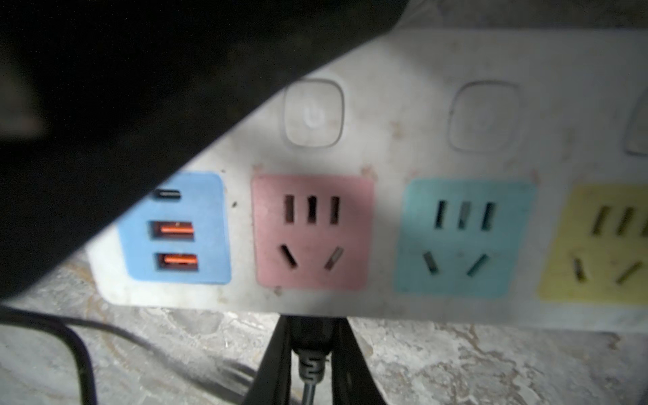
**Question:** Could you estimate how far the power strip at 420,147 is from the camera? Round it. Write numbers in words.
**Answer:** six centimetres

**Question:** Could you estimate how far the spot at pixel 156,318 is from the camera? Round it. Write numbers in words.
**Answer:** eleven centimetres

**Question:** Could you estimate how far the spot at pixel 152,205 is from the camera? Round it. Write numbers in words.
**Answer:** six centimetres

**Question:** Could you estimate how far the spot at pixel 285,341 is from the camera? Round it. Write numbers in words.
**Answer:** seven centimetres

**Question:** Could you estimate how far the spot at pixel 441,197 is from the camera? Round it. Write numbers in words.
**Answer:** six centimetres

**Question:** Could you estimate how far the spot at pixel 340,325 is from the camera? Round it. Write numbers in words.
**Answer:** eight centimetres

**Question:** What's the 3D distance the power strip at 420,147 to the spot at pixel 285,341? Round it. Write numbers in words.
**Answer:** seven centimetres

